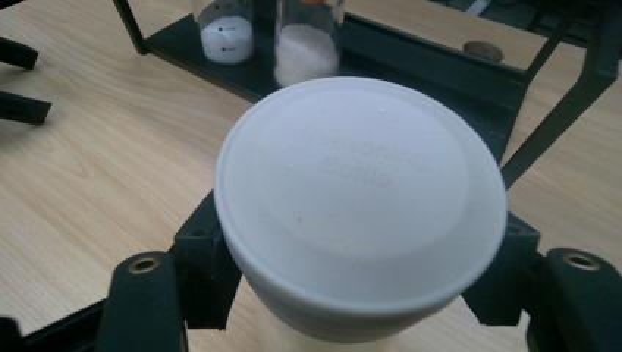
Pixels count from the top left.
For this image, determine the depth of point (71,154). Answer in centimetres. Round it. Depth: 26 centimetres.
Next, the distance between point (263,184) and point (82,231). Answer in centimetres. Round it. approx 22 centimetres
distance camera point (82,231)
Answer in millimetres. I'd estimate 222 millimetres.
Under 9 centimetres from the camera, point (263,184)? Yep.
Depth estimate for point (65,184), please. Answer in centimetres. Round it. It's roughly 24 centimetres from the lens.
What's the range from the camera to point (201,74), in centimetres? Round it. Depth: 32 centimetres.
